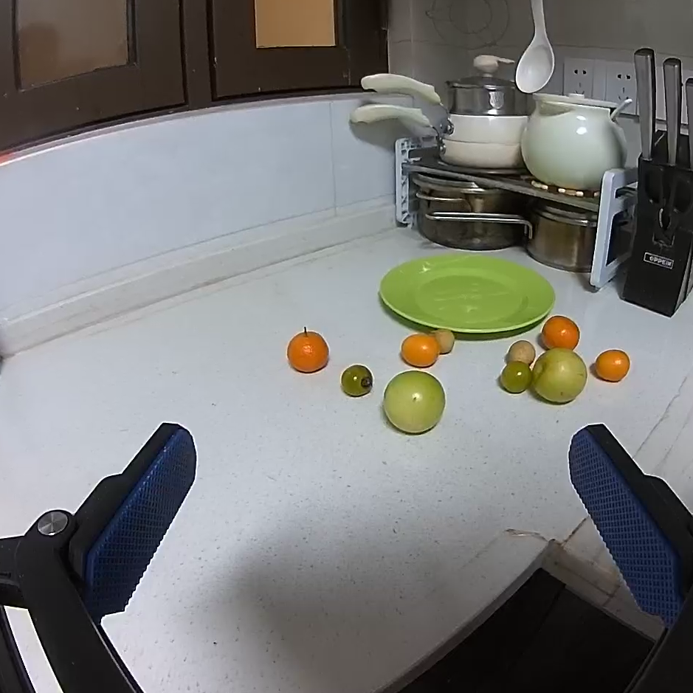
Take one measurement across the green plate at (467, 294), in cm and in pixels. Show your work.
Actual size ≈ 22.1 cm
Edges: (378, 285), (554, 301)
Apparent size = √((554 - 378)² + (301 - 285)²) = 177 px
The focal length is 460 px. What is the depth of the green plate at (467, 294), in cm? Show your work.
Distance = focal length × actual size / apparent size = 460 × 22.1 / 177 = 57.4 cm
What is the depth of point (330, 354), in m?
0.472
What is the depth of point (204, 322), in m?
0.541
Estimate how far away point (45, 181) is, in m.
0.452
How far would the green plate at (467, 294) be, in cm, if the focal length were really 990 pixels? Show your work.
Distance = focal length × actual size / apparent size = 990 × 22.1 / 177 = 123.6 cm
